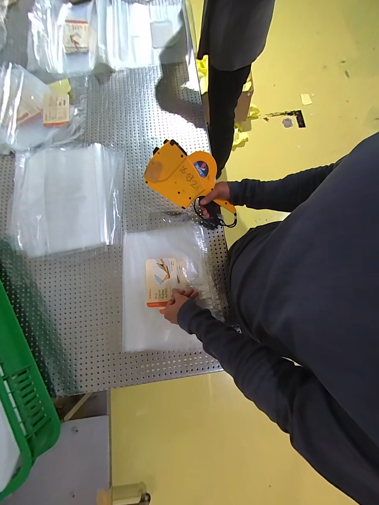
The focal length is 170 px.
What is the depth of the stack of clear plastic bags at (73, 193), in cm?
50.9
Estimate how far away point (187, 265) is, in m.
0.479
